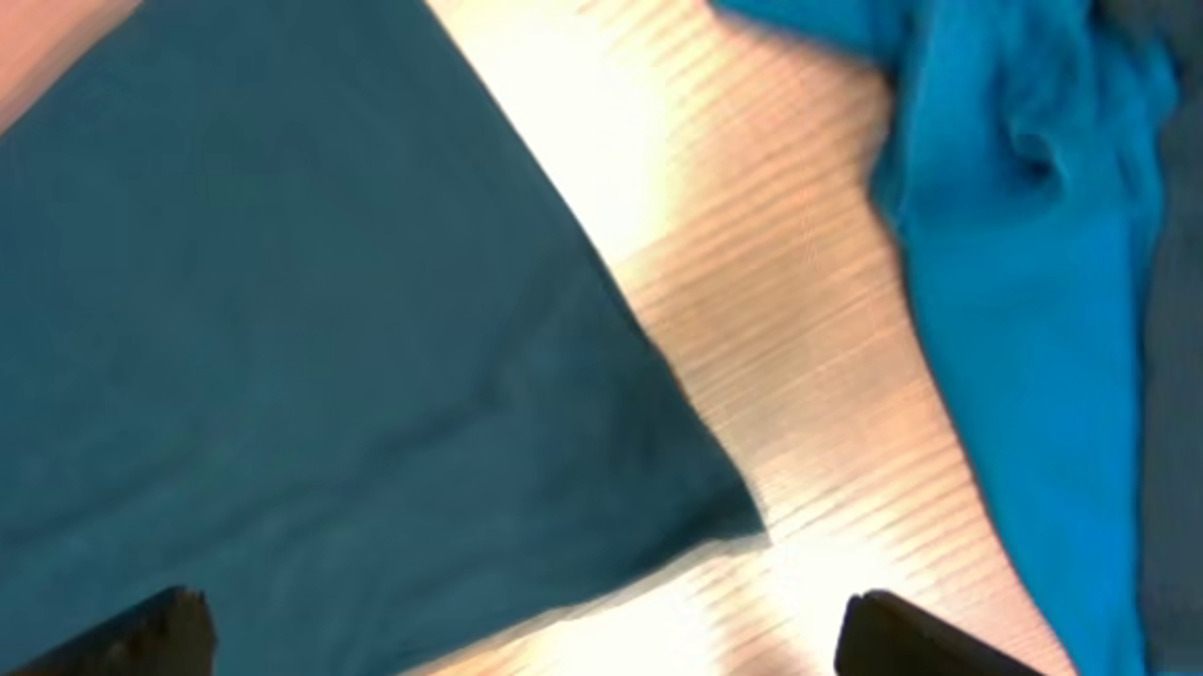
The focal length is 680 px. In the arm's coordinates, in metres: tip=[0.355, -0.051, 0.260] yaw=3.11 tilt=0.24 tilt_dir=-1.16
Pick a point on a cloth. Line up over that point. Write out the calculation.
Cloth: pixel (1015, 179)
Where the gripper would land: (582, 337)
Offset right in the image ≈ 0.195 m
Offset up in the image ≈ 0.077 m
Image right, in the arm's axes = (cos(yaw), sin(yaw)) = (cos(3.11), sin(3.11)) = (-1.000, 0.032)
Image up, in the arm's axes = (-sin(yaw), cos(yaw)) = (-0.032, -1.000)
Move = offset right * image right + offset up * image up = 0.195 * (-1.000, 0.032) + 0.077 * (-0.032, -1.000) = (-0.197, -0.071) m
Goal = tip + move = (0.355, -0.051) + (-0.197, -0.071) = (0.158, -0.122) m
Length of the move = sqrt((-0.197)^2 + (-0.071)^2) = 0.209 m
Lined up to begin with (within 0.02 m)? 0.209 >= 0.02, so no
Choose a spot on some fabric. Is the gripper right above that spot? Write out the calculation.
Fabric: pixel (267, 376)
Where the gripper would land: (582, 337)
Offset right in the image ≈ -0.177 m
Offset up in the image ≈ -0.027 m
Image right, in the arm's axes = (cos(yaw), sin(yaw)) = (cos(3.11), sin(3.11)) = (-1.000, 0.032)
Image up, in the arm's axes = (-sin(yaw), cos(yaw)) = (-0.032, -1.000)
Move = offset right * image right + offset up * image up = -0.177 * (-1.000, 0.032) + (-0.027) * (-0.032, -1.000) = (0.178, 0.021) m
Goal = tip + move = (0.355, -0.051) + (0.178, 0.021) = (0.533, -0.030) m
Length of the move = sqrt(0.178^2 + 0.021^2) = 0.179 m
Lined up (within 0.02 m)? 0.179 >= 0.02, so no
